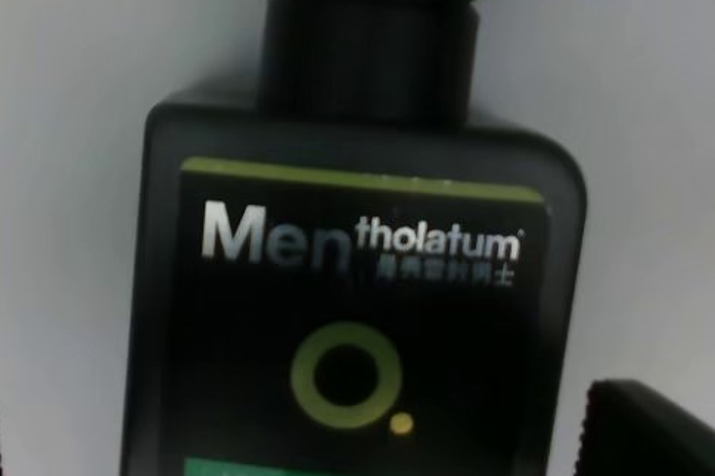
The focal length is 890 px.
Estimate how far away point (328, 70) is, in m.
0.126
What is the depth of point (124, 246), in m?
0.162
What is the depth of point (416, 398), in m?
0.128
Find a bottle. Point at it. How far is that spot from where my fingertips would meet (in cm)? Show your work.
Where the fingertips would meet: pixel (287, 416), depth: about 12.4 cm
Bottle: pixel (351, 326), depth: about 12.6 cm
Ahead = object depth - fingertip depth = 12.6 - 12.4 = 0.2 cm
Right of the fingertips: about 0.9 cm
Down from the fingertips: about -1.2 cm
Distance = sqrt(ahead^2 + right^2 + down^2) = sqrt(0.2^2 + 0.9^2 + (-1.2)^2) = 1.5 cm
